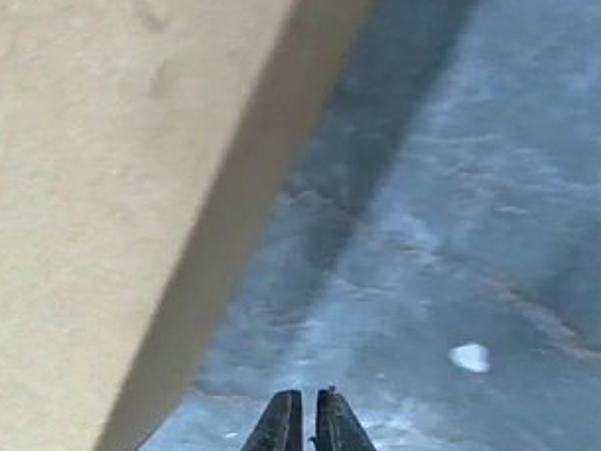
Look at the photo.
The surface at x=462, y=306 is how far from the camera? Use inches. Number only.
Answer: 6.3
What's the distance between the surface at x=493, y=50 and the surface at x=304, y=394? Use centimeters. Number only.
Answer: 8.3
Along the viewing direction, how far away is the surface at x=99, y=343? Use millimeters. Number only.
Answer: 120
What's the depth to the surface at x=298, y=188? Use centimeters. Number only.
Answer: 16.3
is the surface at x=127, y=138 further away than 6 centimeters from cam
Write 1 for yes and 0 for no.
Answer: 1
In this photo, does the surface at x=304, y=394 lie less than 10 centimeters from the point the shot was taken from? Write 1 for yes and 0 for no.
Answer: 0
